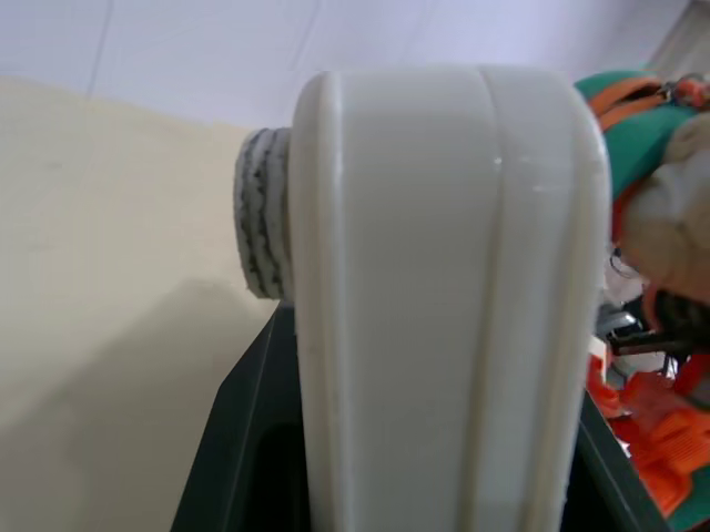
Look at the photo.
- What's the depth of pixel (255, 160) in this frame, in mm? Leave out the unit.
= 63
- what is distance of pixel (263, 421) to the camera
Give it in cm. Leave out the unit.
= 6.1
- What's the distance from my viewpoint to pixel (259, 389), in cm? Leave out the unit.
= 6.5
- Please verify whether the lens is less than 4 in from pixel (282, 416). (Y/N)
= Y
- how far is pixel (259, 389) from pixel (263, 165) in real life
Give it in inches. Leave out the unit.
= 1.3
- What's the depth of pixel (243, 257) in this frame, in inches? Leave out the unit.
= 2.5
